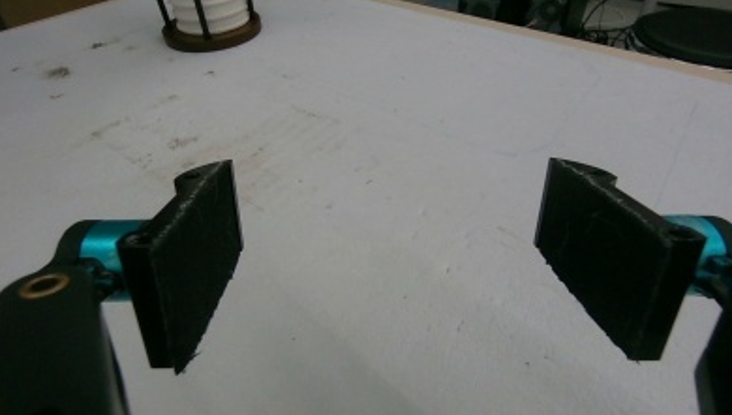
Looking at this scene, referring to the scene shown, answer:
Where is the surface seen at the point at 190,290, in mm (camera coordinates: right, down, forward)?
(-36, 17, 82)

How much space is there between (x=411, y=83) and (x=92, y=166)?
255mm

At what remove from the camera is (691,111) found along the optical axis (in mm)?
310

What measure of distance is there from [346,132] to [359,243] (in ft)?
0.358

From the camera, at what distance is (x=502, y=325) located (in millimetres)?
187

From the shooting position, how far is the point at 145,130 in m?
0.312

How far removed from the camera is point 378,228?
232mm

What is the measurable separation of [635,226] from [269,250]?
178 mm

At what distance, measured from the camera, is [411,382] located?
169mm

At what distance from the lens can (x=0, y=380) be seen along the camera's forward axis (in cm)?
4.7

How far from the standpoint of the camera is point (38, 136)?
0.313 meters

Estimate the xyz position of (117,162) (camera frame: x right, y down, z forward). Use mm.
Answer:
(-177, -32, 284)

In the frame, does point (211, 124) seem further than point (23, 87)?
No

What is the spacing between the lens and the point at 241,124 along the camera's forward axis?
0.314m

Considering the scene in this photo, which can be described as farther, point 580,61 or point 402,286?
point 580,61

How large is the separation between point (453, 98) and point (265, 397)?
261 mm

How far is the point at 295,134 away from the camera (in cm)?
30.3

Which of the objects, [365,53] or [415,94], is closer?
[415,94]

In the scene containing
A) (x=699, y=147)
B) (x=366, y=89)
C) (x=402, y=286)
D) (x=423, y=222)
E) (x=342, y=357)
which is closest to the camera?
(x=342, y=357)

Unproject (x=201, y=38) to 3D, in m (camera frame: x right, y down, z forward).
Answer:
(-0.170, -0.175, 0.415)

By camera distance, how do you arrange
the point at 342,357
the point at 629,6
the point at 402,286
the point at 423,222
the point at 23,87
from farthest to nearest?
the point at 629,6 → the point at 23,87 → the point at 423,222 → the point at 402,286 → the point at 342,357

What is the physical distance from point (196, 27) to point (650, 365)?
18.05 inches

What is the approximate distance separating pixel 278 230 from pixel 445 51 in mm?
266
